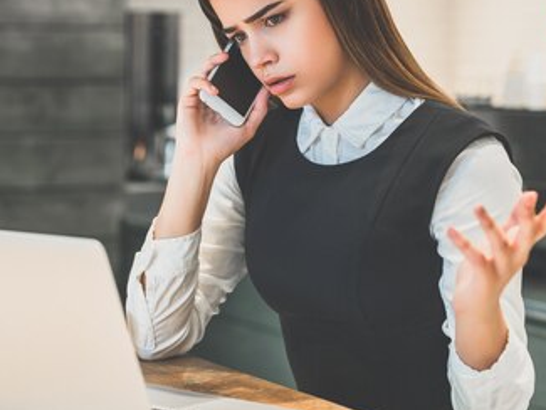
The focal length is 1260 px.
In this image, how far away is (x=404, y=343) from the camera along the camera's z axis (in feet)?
6.53

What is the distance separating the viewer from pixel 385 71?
1.99 m

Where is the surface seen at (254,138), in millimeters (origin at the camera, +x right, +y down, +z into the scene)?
(-32, -114, 2175)

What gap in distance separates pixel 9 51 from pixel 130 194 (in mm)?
797

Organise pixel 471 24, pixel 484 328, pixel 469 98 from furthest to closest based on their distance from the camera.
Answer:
pixel 471 24 > pixel 469 98 > pixel 484 328

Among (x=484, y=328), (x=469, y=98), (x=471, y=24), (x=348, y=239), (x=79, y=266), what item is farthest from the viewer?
(x=471, y=24)

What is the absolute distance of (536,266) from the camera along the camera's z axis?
3564 millimetres

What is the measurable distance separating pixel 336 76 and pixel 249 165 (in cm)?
25

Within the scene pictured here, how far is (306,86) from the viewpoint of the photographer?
1.97m

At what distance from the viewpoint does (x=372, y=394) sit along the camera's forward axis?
205cm

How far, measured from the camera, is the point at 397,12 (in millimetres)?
6920

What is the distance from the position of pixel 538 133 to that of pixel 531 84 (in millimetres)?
282

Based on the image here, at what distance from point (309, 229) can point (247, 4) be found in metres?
0.37

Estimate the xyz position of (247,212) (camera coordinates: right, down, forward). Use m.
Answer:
(-0.04, 0.01, 2.18)

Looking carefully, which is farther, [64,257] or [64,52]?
[64,52]

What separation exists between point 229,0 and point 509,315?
24.6 inches

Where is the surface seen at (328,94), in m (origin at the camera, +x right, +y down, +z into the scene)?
(0.09, -0.18, 2.06)

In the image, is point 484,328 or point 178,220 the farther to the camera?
point 178,220

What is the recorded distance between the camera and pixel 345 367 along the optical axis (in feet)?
6.77

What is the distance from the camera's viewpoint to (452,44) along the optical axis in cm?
709

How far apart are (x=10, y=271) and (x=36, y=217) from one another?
3.69 m

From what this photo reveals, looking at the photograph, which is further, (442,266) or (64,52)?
(64,52)

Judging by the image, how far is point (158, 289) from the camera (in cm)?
203
